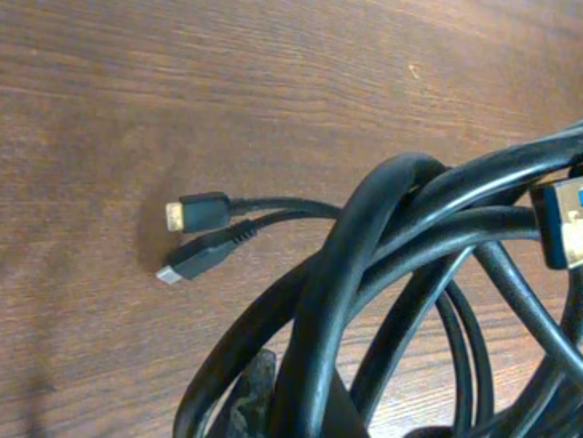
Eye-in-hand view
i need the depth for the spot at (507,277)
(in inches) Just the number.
4.2
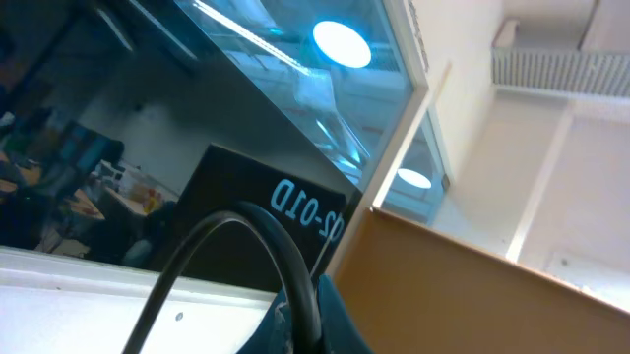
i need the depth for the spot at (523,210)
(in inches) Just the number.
72.1
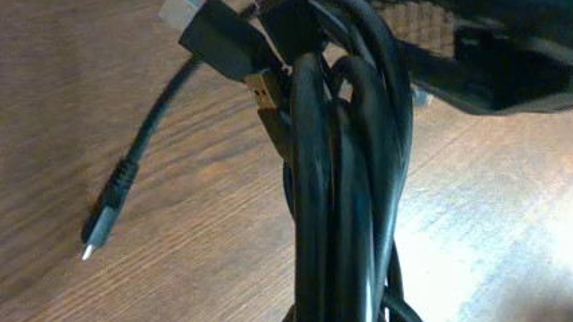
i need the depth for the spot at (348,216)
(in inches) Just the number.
2.7
